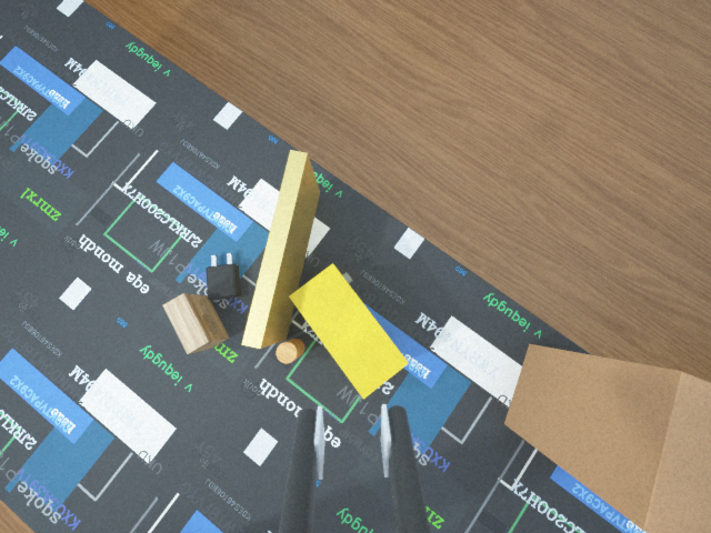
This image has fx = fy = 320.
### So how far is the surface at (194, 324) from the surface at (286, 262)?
0.140 m

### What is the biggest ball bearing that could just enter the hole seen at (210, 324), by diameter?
0.031 m

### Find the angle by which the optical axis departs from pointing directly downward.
9°

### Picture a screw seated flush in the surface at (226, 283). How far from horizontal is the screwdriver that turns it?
90°

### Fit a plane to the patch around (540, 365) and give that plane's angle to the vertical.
0°

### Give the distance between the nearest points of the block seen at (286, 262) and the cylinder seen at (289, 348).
0.005 m

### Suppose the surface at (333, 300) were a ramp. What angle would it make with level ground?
0°

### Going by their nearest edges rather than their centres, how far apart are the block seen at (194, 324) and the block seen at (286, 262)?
0.059 m

